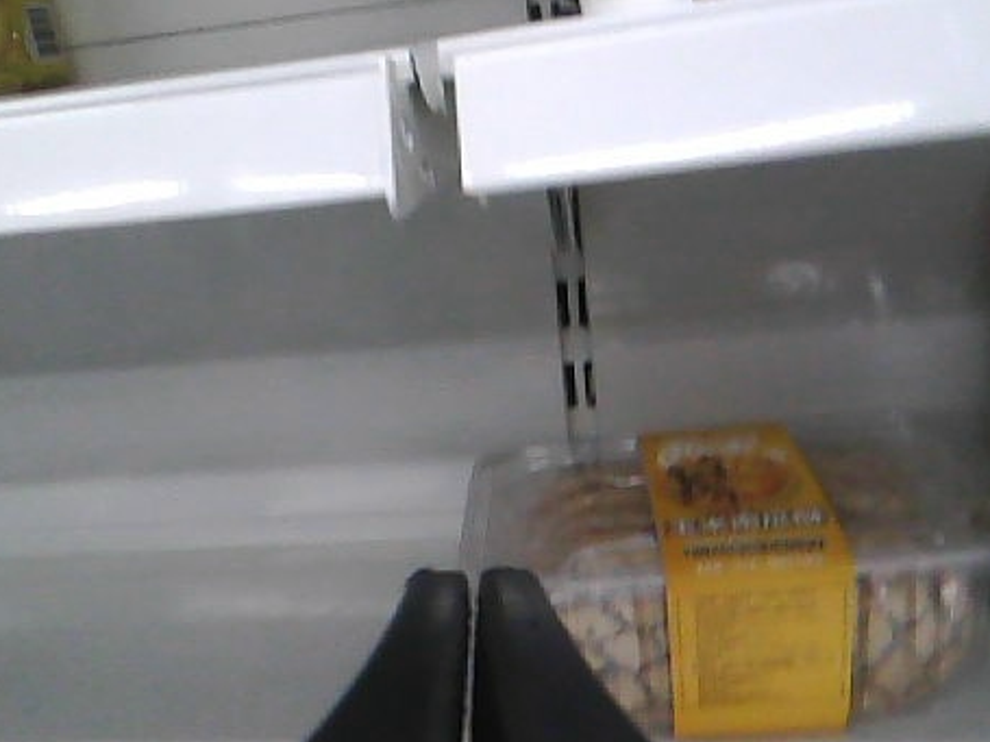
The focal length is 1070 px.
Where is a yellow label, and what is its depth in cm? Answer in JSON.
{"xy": [758, 555], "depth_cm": 42.2}
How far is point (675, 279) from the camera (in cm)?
60.1
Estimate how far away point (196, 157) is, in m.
0.263
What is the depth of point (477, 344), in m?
0.637
